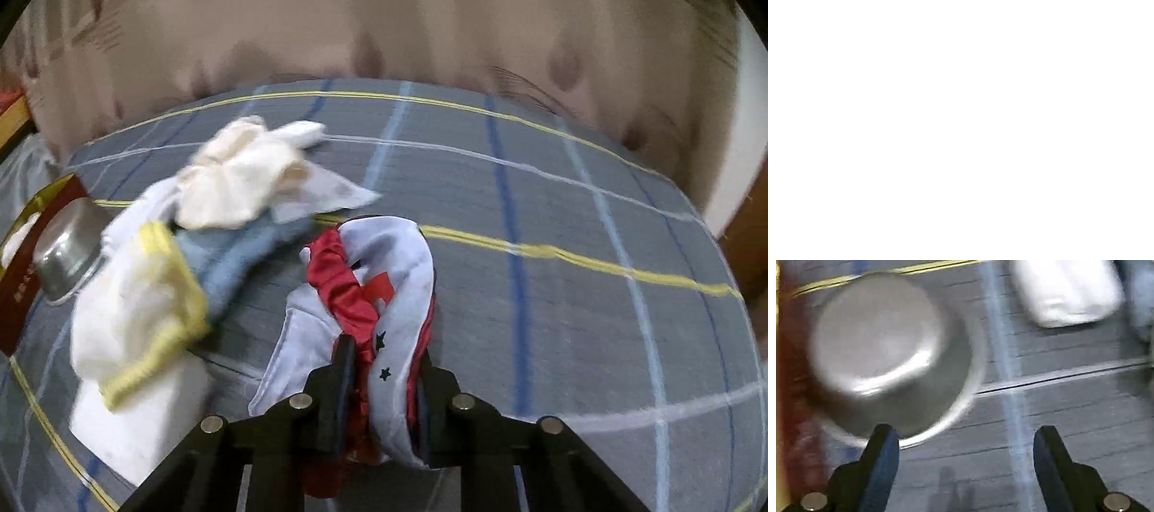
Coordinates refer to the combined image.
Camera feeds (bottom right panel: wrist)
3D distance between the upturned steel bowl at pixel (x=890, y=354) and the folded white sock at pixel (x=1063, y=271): 12.8 centimetres
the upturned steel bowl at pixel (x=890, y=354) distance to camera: 19.8 centimetres
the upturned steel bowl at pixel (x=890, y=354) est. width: 11.4 centimetres
